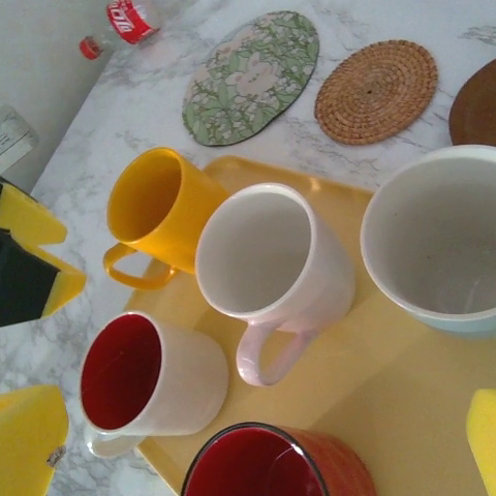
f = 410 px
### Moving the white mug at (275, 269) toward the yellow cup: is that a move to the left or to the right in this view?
Left

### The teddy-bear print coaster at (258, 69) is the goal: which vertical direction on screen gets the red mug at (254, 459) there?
Up

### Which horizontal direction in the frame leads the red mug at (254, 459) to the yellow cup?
Left

